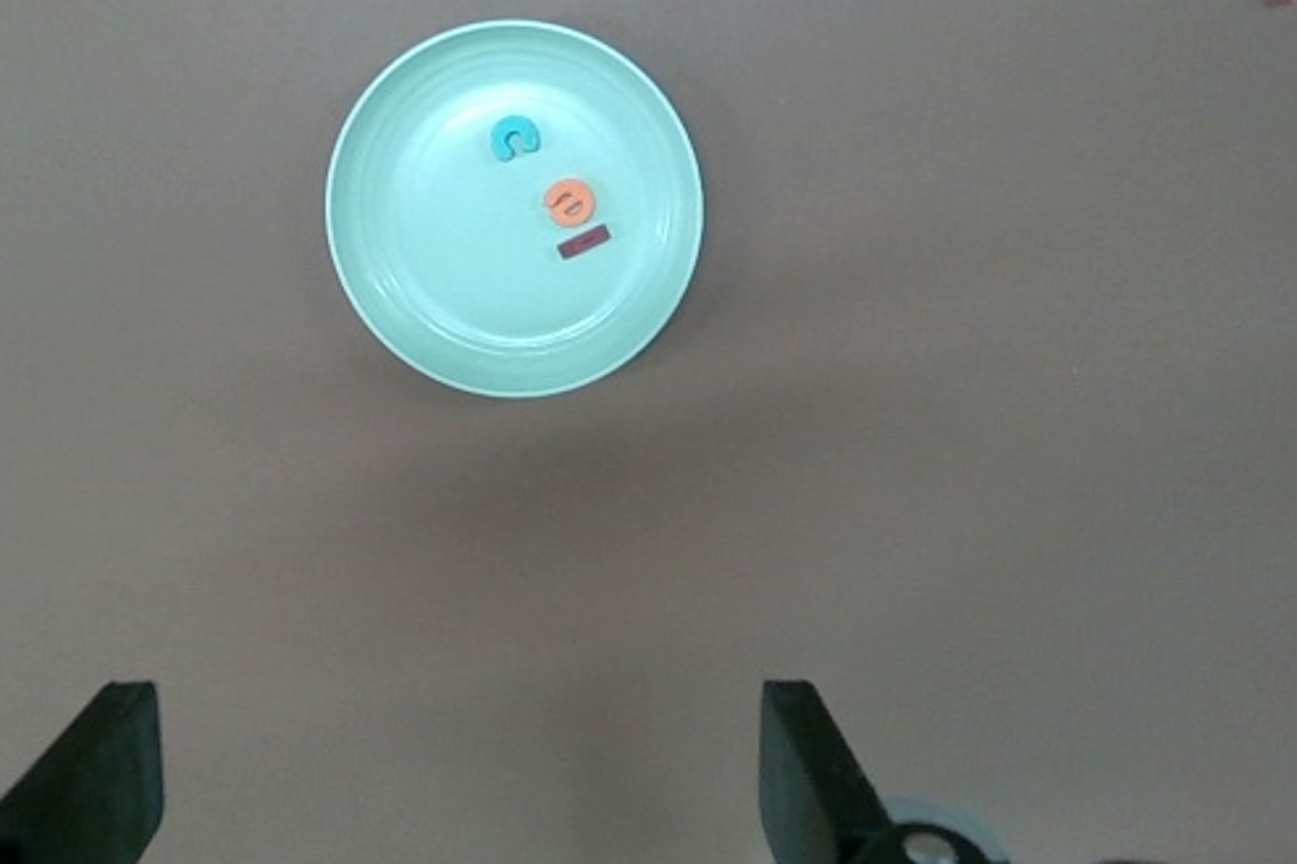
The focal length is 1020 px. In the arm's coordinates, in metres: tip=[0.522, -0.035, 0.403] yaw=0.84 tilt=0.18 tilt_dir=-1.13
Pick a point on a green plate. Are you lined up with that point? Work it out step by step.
Green plate: pixel (510, 295)
Going straight down, the gripper lands at: (559, 246)
Error right in the picture ≈ -0.027 m
Error up in the picture ≈ -0.027 m
Picture right, in the arm's axes = (cos(yaw), sin(yaw)) = (cos(0.84), sin(0.84)) = (0.667, 0.745)
Picture up, in the arm's axes = (-sin(yaw), cos(yaw)) = (-0.745, 0.667)
Move = error right · picture right + error up · picture up = -0.027 · (0.667, 0.745) + (-0.027) · (-0.745, 0.667) = (0.002, -0.038) m
New position = tip + move = (0.522, -0.035) + (0.002, -0.038) = (0.524, -0.073) m
Distance to move = √(0.002² + (-0.038)²) = 0.038 m
Lined up (within 0.02 m)? 0.038 ≥ 0.02, so no
